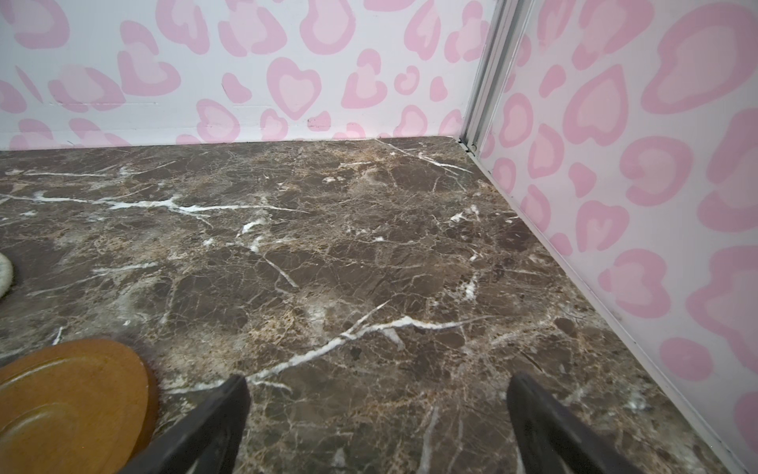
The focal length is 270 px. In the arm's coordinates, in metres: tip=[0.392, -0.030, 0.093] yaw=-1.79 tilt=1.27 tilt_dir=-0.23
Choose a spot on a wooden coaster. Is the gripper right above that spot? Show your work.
Wooden coaster: pixel (80, 390)
Spot straight below the gripper: (366, 445)
Offset right in the picture ≈ -0.167 m
Offset up in the picture ≈ 0.021 m
Picture right, in the arm's axes = (cos(yaw), sin(yaw)) = (cos(-1.79), sin(-1.79)) = (-0.217, -0.976)
Picture up, in the arm's axes = (-sin(yaw), cos(yaw)) = (0.976, -0.217)
Move = offset right × picture right + offset up × picture up = -0.167 × (-0.217, -0.976) + 0.021 × (0.976, -0.217) = (0.057, 0.158) m
Goal = tip + move = (0.392, -0.030) + (0.057, 0.158) = (0.449, 0.128) m
Distance to move = √(0.057² + 0.158²) = 0.168 m
Lined up (within 0.02 m)? 0.168 ≥ 0.02, so no
